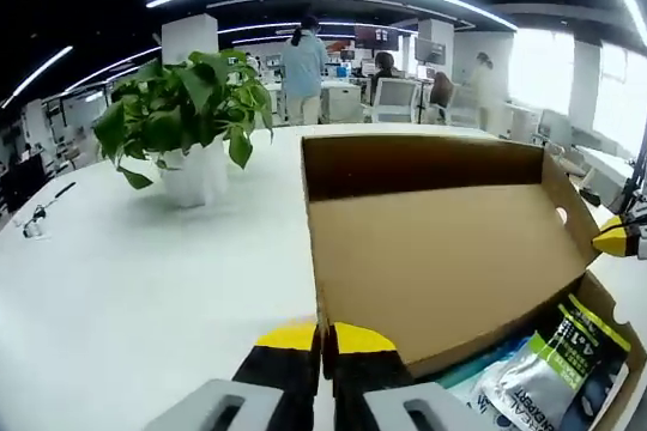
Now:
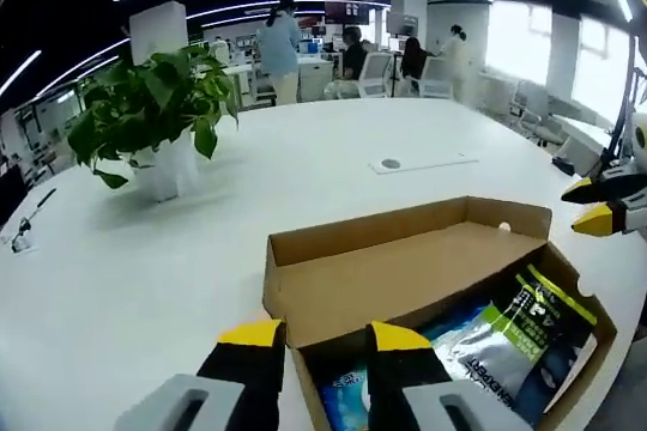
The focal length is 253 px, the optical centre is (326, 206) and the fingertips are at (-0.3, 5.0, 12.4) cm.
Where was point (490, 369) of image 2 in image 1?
[536, 400]
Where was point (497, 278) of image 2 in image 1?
[544, 308]
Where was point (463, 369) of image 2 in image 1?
[509, 401]
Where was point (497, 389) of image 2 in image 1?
[541, 419]
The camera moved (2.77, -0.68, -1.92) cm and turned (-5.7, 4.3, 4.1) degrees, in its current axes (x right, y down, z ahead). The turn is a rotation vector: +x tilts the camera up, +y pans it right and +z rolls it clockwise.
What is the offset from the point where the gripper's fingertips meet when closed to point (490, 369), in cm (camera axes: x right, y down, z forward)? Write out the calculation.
Same point in image 1: (536, 400)
Lens distortion: too large to triangulate
Depth ≈ 13.8 cm
Right of the camera ≈ 13.1 cm
Down from the camera ≈ 12.9 cm
Offset = (right, down, depth) - fingertips = (13.1, 12.9, 13.8) - (-0.3, 5.0, 12.4) = (13.4, 7.9, 1.4) cm
Between the fingers? no
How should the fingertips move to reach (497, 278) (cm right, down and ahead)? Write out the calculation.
Same point in image 1: (544, 308)
Lens distortion: too large to triangulate
Depth ≈ 19.2 cm
Right of the camera ≈ 16.2 cm
Down from the camera ≈ 6.7 cm
Offset = (right, down, depth) - fingertips = (16.2, 6.7, 19.2) - (-0.3, 5.0, 12.4) = (16.5, 1.7, 6.8) cm
Between the fingers? no
